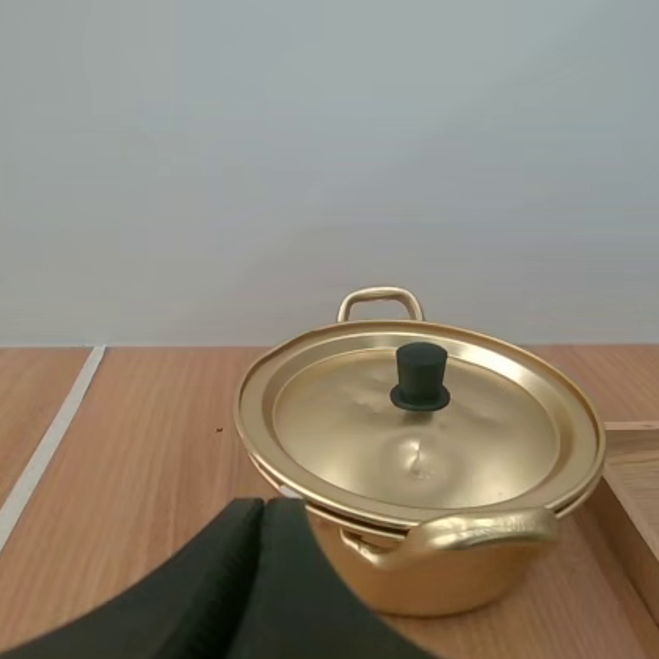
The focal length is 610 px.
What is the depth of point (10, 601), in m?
0.27
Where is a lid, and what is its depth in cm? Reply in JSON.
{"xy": [400, 422], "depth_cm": 27.1}
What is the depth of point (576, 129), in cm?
42.0
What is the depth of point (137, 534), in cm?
31.2
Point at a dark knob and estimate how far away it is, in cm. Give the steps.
Pixel: (421, 391)
Opposite edges: (420, 342), (420, 410)
Size in the image = 410 - 342 = 68 px
Real size ≈ 3.1 cm
Depth = focal length * real size / size in the image = 610 * 3.1 / 68 = 27.8 cm
